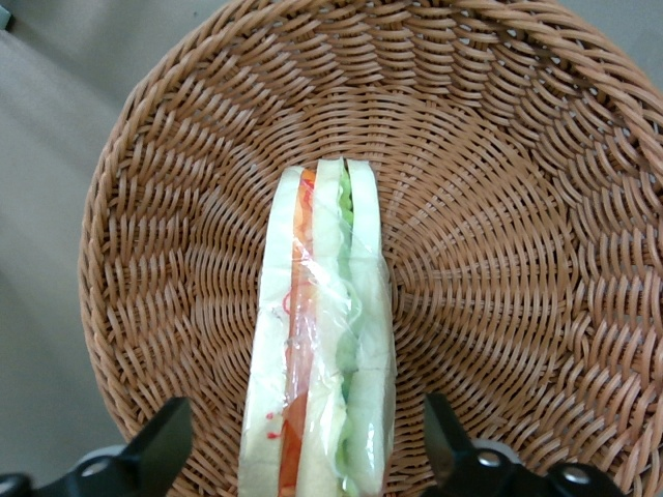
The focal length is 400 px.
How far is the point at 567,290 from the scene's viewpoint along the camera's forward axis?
0.672 ft

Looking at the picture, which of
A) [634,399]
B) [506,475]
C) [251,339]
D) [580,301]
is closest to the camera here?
[506,475]

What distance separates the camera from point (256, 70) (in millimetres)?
204

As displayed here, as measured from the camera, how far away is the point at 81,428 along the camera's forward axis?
0.290 m

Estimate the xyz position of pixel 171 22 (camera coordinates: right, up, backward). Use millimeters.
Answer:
(-103, 146, -251)

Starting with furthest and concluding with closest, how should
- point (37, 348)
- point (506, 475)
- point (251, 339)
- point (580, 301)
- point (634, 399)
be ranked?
point (37, 348)
point (251, 339)
point (580, 301)
point (634, 399)
point (506, 475)

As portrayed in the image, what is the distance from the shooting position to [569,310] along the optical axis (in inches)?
8.06

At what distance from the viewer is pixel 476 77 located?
0.190 meters

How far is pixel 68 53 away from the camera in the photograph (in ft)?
0.877

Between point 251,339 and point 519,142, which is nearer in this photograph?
point 519,142

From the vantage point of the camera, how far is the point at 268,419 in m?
0.131

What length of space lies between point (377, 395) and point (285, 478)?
0.039 m

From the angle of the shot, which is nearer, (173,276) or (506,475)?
(506,475)

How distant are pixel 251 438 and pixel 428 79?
183 mm

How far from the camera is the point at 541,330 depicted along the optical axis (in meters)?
0.207

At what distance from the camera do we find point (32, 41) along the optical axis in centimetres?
27.2

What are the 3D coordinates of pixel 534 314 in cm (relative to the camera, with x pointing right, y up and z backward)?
(10.3, -3.1, -20.8)

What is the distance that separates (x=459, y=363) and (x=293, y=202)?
127mm

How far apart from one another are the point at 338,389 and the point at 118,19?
0.273 m

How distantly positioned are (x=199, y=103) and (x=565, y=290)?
0.693 feet

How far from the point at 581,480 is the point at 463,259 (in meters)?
0.138

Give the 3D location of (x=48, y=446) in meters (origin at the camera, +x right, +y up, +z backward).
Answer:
(-0.213, -0.143, -0.297)

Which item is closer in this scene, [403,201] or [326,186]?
[326,186]
